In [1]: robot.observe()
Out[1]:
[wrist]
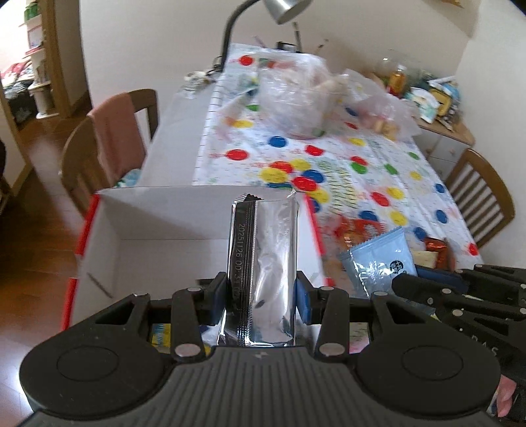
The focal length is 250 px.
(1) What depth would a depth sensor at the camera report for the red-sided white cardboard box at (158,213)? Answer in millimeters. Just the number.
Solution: 312
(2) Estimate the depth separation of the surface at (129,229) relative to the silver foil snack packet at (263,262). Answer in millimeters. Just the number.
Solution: 184
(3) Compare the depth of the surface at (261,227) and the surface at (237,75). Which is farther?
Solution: surface at (237,75)
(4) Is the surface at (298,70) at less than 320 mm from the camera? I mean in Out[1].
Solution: no
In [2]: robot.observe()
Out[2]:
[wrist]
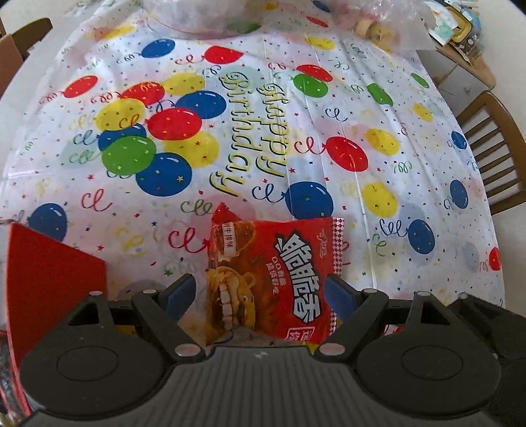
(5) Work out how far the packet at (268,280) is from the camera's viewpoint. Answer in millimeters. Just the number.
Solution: 156
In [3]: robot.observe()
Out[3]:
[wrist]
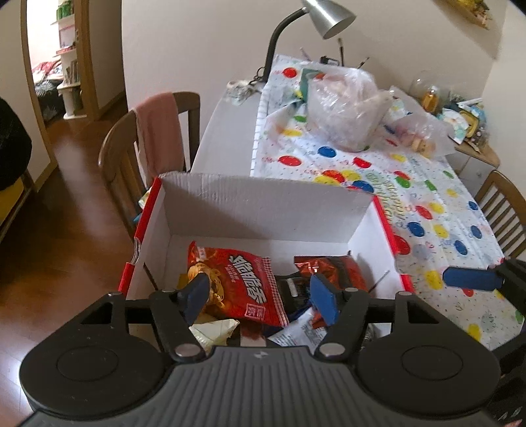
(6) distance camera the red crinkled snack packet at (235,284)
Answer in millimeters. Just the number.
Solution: 238
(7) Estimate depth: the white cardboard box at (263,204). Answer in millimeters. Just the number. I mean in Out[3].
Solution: 311
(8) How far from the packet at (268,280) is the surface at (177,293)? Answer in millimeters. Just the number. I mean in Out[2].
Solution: 62
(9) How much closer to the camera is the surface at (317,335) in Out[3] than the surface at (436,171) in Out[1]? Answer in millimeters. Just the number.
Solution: 766
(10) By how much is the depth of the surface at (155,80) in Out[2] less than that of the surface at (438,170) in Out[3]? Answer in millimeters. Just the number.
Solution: 391
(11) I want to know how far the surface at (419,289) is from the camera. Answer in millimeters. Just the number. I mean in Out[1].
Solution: 143
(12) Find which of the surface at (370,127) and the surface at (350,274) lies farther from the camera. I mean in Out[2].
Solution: surface at (370,127)
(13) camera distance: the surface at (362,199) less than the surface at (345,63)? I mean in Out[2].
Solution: yes
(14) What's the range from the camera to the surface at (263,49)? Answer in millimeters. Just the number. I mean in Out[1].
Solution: 549
